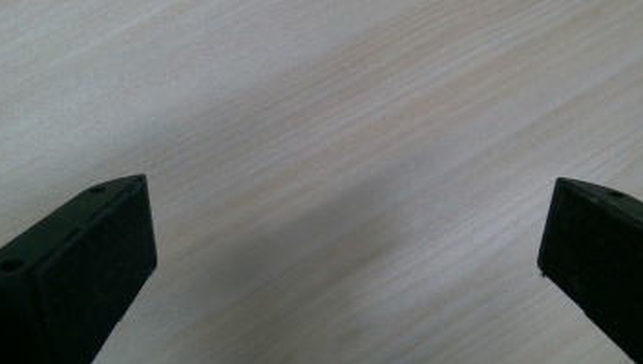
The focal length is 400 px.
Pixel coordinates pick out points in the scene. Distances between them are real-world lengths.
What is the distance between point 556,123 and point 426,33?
6.1 centimetres

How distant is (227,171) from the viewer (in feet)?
0.427

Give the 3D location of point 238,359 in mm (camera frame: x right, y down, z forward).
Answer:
(-27, 57, 125)

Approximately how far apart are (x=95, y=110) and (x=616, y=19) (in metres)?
0.199

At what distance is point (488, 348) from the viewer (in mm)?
140

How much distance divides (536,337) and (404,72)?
10.8 cm

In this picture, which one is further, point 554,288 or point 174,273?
point 554,288

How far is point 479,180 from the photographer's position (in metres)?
0.145

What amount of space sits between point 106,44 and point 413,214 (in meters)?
0.117

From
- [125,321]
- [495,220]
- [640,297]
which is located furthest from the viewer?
[495,220]

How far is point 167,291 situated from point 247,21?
3.68 inches

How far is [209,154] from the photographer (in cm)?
13.0

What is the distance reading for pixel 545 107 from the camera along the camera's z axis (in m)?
0.152

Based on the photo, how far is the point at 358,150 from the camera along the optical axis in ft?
0.453

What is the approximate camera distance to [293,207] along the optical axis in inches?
5.22

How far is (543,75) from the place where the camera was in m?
0.153

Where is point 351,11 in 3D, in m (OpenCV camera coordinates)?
(0.011, -0.061, 0.143)

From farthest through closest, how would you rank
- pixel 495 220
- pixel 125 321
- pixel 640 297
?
pixel 495 220, pixel 125 321, pixel 640 297

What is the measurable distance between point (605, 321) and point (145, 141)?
12.9 centimetres

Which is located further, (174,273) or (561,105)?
(561,105)

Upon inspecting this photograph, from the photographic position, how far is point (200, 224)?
0.127 metres

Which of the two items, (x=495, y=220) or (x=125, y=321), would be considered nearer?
(x=125, y=321)

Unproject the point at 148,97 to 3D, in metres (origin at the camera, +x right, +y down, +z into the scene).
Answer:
(-0.056, -0.027, 0.128)
